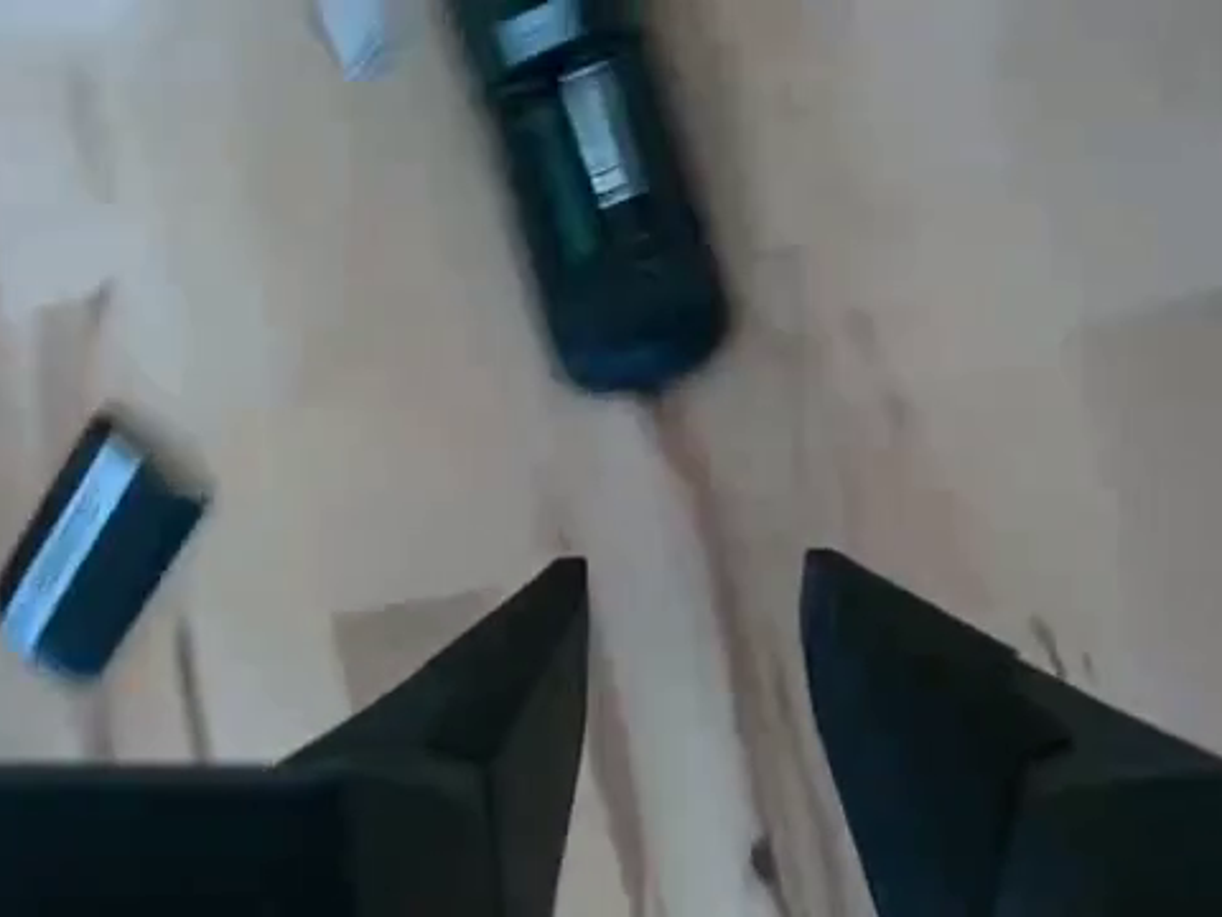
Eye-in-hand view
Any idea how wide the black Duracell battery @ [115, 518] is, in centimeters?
Something like 3.6 cm.
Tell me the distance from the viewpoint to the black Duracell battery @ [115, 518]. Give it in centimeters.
Its depth is about 20.8 cm.
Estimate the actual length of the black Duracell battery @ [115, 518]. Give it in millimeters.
It comes to about 61 mm.
